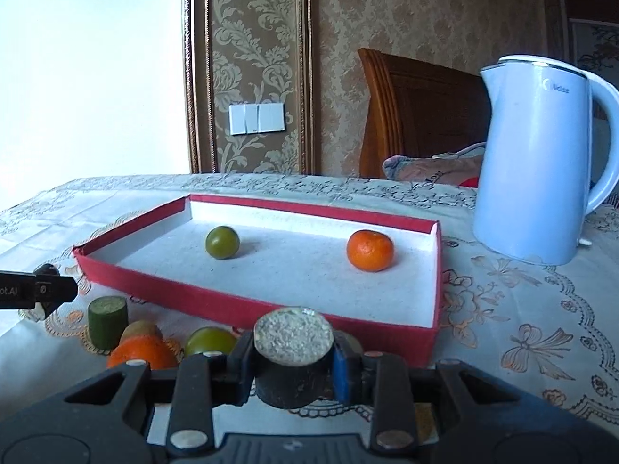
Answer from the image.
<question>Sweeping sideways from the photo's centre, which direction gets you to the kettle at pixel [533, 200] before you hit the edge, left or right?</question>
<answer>right</answer>
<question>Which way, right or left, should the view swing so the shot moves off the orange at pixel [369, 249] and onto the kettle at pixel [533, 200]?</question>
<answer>right</answer>
